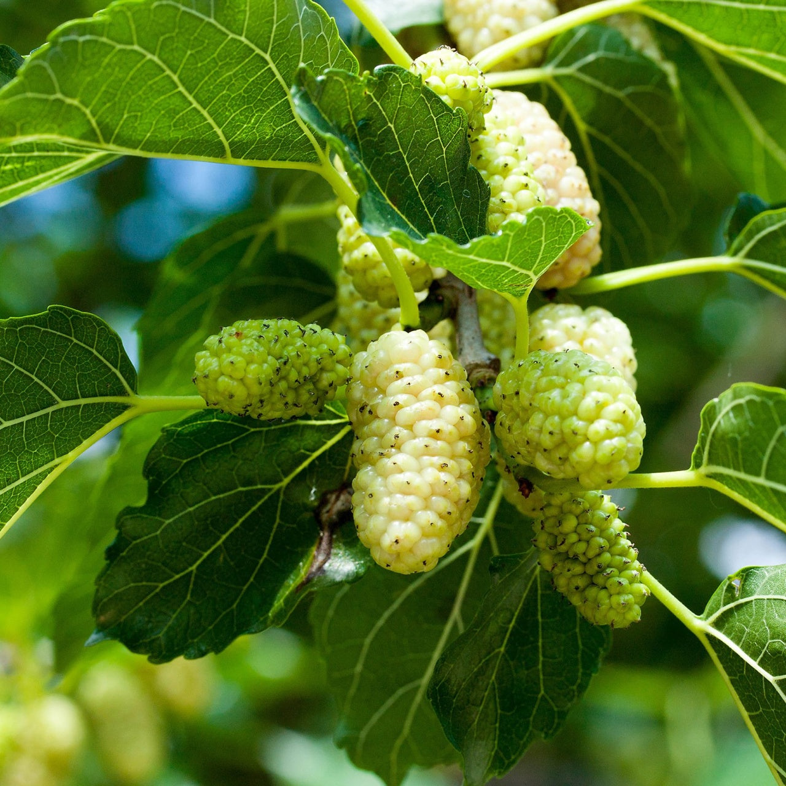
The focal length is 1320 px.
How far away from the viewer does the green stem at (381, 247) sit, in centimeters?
Estimated at 13.4cm.
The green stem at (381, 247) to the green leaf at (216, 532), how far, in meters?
Roughly 0.038m in a straight line.
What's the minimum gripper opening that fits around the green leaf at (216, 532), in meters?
I'd say 0.021m.
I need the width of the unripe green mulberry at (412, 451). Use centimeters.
Maybe 1.3cm.
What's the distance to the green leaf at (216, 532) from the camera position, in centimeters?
14.8cm.
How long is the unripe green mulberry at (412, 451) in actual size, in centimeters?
That's around 2.3cm.
